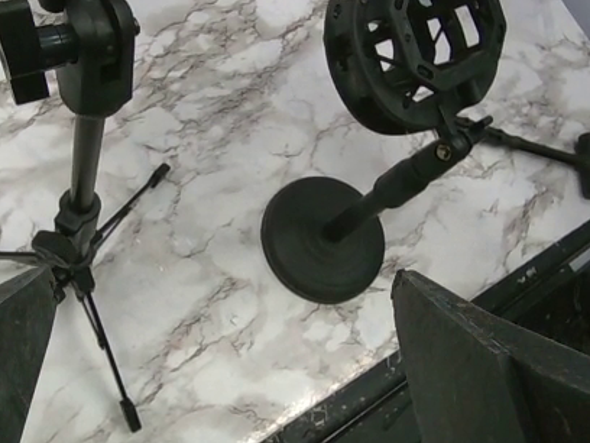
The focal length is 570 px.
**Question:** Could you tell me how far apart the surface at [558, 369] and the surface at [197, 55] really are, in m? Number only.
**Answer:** 0.468

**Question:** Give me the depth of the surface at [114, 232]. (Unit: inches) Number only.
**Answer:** 16.6

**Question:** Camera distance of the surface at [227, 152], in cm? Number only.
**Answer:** 48.3

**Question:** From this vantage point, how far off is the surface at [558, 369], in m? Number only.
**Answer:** 0.085

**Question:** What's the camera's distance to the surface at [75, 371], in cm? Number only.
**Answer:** 38.2

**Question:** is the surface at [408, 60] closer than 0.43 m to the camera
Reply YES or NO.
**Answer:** YES.

